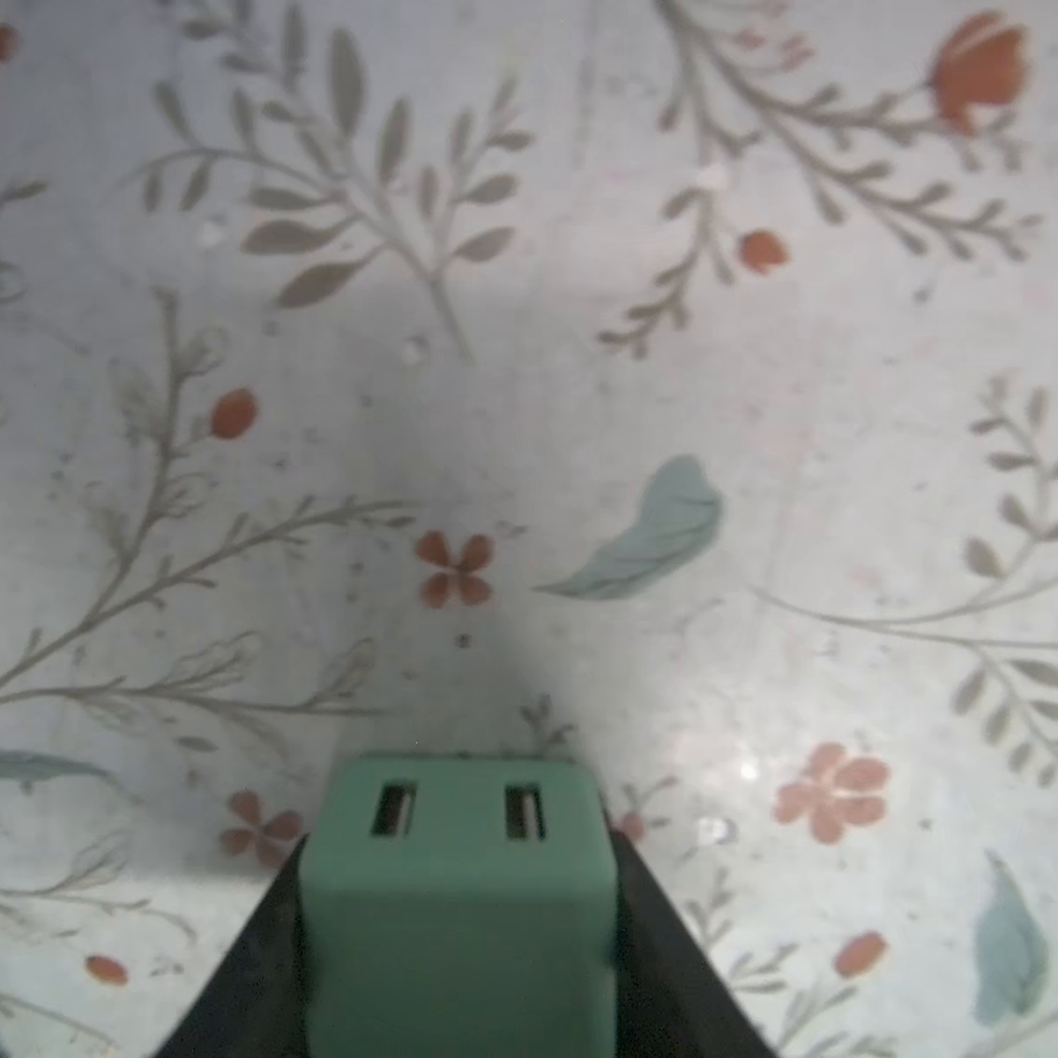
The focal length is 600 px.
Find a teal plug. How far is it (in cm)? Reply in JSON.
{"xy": [455, 861], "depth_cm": 7.5}
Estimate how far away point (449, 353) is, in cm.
8.3
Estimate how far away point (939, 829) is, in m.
0.09
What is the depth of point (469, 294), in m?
0.08
